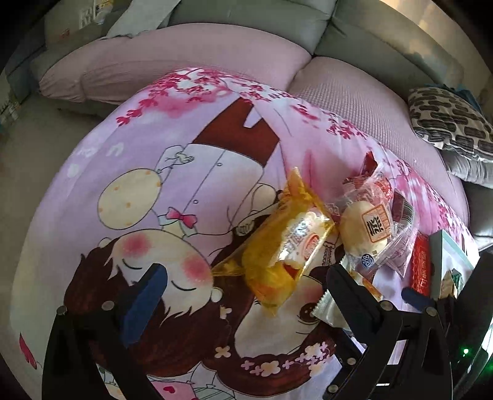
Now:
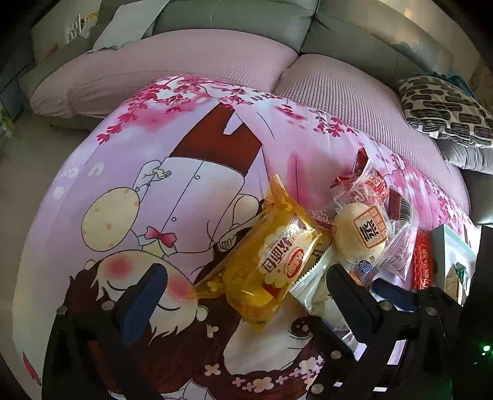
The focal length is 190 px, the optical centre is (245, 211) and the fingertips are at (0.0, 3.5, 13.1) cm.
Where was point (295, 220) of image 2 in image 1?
[313, 209]
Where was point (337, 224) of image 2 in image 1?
[347, 217]
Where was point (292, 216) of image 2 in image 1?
[310, 204]
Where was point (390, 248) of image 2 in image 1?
[392, 246]
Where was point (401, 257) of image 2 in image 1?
[401, 254]
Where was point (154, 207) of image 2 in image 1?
[176, 189]
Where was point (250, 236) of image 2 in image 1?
[269, 222]
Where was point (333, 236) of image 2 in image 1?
[340, 229]
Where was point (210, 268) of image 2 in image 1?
[228, 250]
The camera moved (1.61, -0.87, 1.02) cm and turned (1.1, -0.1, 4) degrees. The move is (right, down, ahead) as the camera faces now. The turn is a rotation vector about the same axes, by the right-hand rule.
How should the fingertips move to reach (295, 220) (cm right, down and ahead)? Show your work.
In image 1: (313, 209)
Lens distortion: too large to triangulate
Estimated depth ≈ 12.1 cm
Right of the camera = (x - centre x) * depth / focal length = (295 - 245) * 12.1 / 190 = 3.2 cm
Down from the camera = (y - centre y) * depth / focal length = (220 - 211) * 12.1 / 190 = 0.6 cm
Offset = (right, down, depth) - fingertips = (3.2, 0.6, 12.1) - (0.0, 3.5, 13.1) = (3.2, -2.9, -1.0) cm
Between the fingers? no
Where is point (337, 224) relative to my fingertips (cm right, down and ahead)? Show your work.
In image 1: (347, 217)
Lens distortion: too large to triangulate
Estimated depth ≈ 14.1 cm
Right of the camera ≈ 7.5 cm
Down from the camera ≈ 1.0 cm
Offset = (right, down, depth) - fingertips = (7.5, 1.0, 14.1) - (0.0, 3.5, 13.1) = (7.5, -2.5, 1.0) cm
Between the fingers? no
